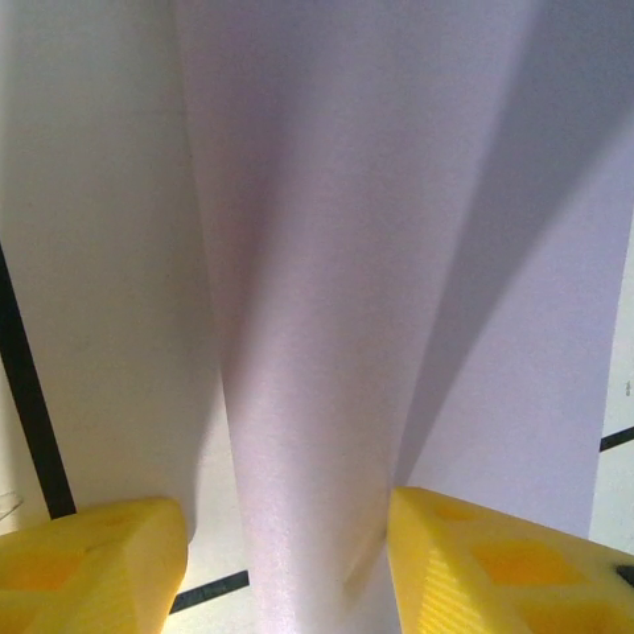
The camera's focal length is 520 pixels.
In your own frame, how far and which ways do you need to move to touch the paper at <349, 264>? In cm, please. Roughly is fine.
1 cm to the right, 4 cm up, 1 cm forward
